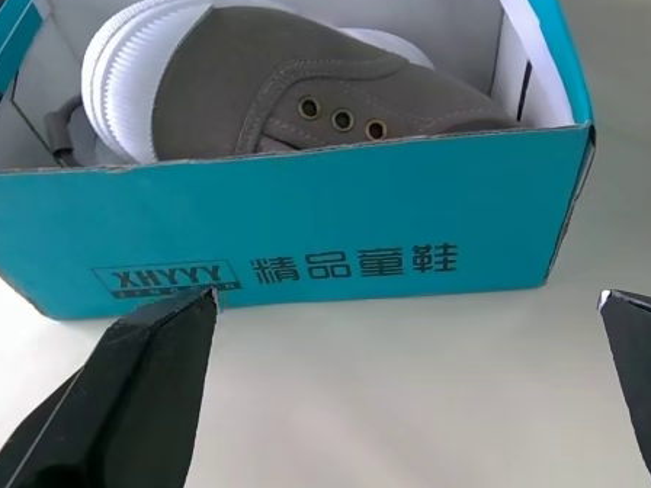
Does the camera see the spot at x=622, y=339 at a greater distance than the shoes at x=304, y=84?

No.

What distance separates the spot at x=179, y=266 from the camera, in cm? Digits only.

21.2

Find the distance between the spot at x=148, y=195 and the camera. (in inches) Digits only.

7.2

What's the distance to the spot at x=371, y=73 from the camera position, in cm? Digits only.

20.9

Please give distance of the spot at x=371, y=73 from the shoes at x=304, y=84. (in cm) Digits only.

2.5

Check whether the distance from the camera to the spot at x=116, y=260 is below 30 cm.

Yes.

